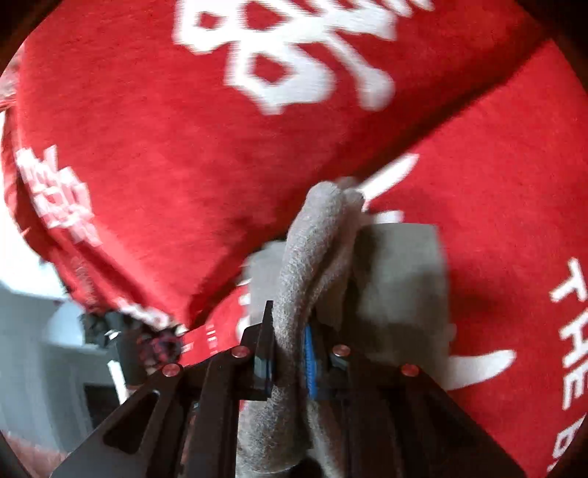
Q1. Does pixel <216, 378> or pixel <287, 348> sit farther from the camera?
A1. Pixel <287, 348> is the more distant one.

Q2. Pixel <329, 361> — depth?
A2. It's roughly 3in from the lens.

Q3. Say which is more distant from the camera: pixel <281, 319> or pixel <197, 382>.
A3. Looks like pixel <281, 319>.

Q4. Can you tell if pixel <327, 395> is more than 6in away from the camera? (yes/no)
A4. no

Q5. Tell me the distance from the viewpoint to pixel <264, 348>.
A5. 3in, roughly.

Q6. What's the distance between pixel <264, 348> and pixel <197, 382>?
A6. Roughly 1in.

